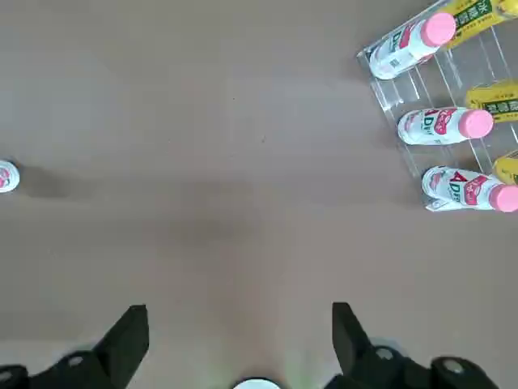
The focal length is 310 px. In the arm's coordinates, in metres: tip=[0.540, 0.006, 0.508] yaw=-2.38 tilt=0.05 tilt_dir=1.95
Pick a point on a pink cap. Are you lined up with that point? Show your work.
Pink cap: pixel (438, 32)
Spot straight below the gripper: (261, 182)
Error right in the picture ≈ 0.238 m
Error up in the picture ≈ 0.224 m
Picture right, in the arm's axes = (cos(yaw), sin(yaw)) = (cos(-2.38), sin(-2.38)) = (-0.724, -0.690)
Picture up, in the arm's axes = (-sin(yaw), cos(yaw)) = (0.690, -0.724)
Move = error right × picture right + error up × picture up = 0.238 × (-0.724, -0.690) + 0.224 × (0.690, -0.724) = (-0.018, -0.326) m
New position = tip + move = (0.540, 0.006) + (-0.018, -0.326) = (0.522, -0.320) m
Distance to move = √((-0.018)² + (-0.326)²) = 0.326 m
Lined up (within 0.02 m)? 0.326 ≥ 0.02, so no
